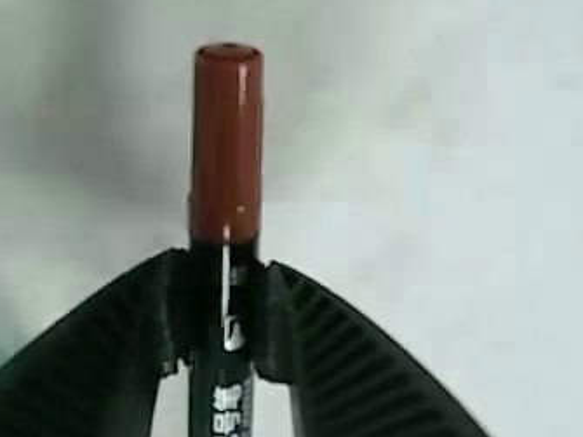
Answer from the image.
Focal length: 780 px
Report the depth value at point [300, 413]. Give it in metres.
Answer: Point [300, 413] sits about 0.101 metres away.
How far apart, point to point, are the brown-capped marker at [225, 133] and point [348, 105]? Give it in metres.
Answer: Around 0.038 metres, point to point.
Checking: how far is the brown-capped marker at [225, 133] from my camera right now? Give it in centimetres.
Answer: Its depth is about 11.5 centimetres.
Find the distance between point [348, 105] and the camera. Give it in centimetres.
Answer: I'd estimate 14.6 centimetres.
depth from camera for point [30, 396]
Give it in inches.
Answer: It's about 3.8 inches away.
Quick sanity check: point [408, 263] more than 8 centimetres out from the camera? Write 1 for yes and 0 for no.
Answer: 1
